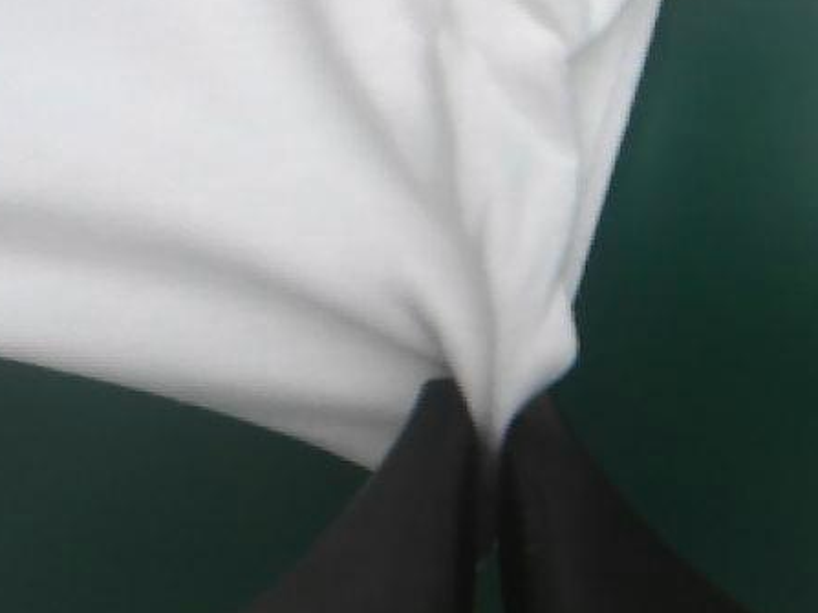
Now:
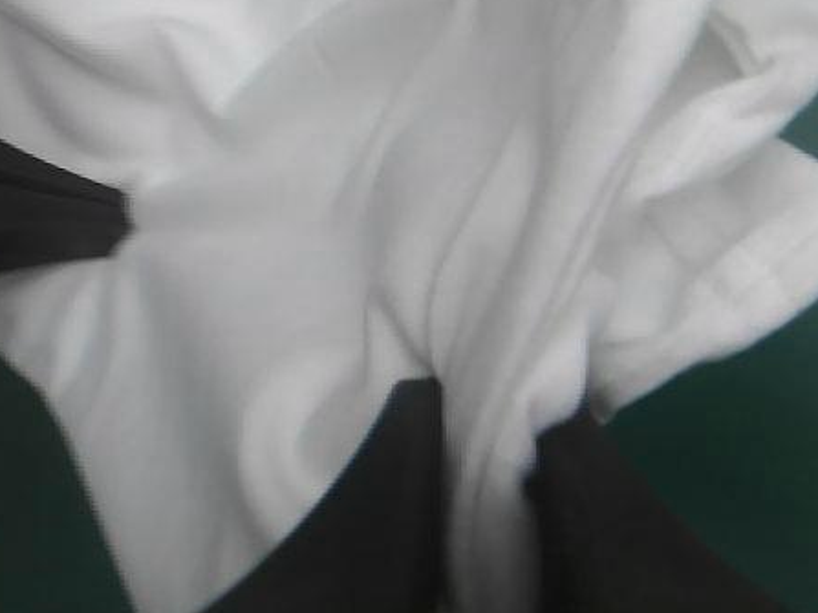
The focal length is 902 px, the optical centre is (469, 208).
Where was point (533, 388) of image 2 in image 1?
moved
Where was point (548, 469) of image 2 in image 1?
on the gripper
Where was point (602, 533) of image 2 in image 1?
on the gripper
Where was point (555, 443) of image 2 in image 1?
on the gripper
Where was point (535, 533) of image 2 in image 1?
on the gripper
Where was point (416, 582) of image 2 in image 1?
on the gripper
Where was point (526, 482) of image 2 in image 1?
on the gripper
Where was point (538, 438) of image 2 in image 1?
on the gripper
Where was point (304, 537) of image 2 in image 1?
on the gripper
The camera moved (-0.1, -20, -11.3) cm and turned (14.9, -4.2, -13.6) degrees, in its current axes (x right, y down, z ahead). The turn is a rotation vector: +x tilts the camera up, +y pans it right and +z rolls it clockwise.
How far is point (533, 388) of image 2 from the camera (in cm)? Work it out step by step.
In image 1: it moved, so can't triangulate
Estimated depth ~ 10.6 cm
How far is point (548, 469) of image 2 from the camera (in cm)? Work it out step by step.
In image 1: it moves with the camera, so can't triangulate
Estimated depth ~ 9.6 cm
